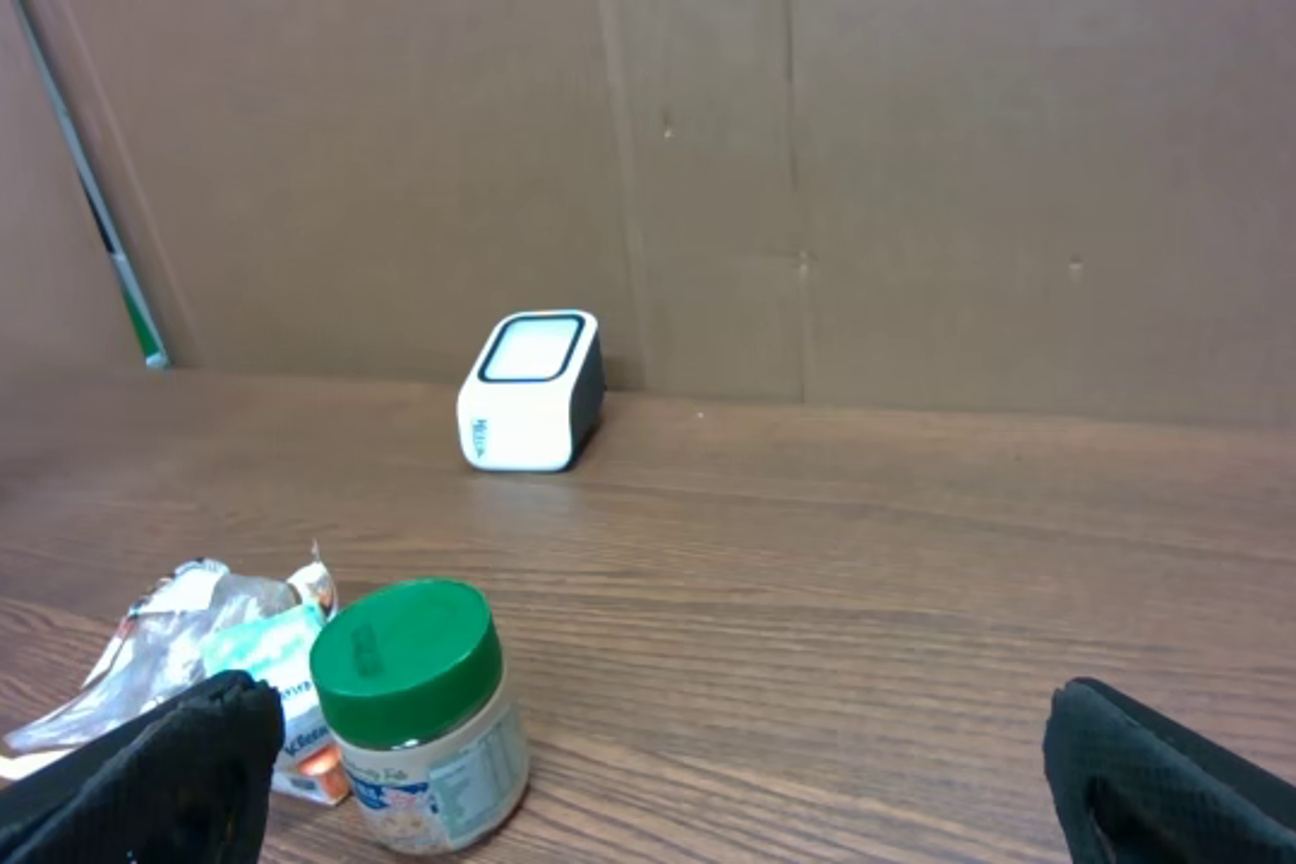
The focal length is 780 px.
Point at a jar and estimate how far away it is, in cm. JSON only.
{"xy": [409, 673], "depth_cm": 26.4}
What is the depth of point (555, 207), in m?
0.669
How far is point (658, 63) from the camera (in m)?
0.582
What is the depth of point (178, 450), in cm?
69.8
